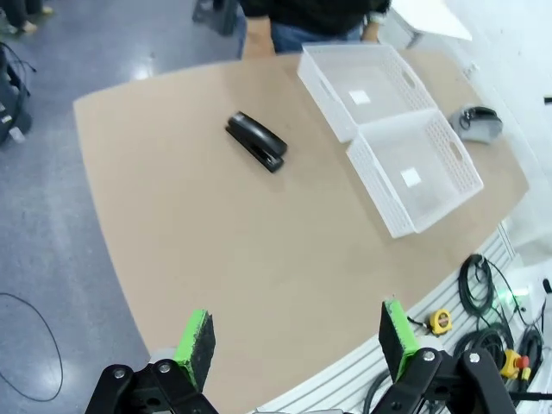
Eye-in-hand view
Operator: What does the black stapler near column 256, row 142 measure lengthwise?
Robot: About 0.119m
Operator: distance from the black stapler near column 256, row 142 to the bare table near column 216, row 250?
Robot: About 0.189m
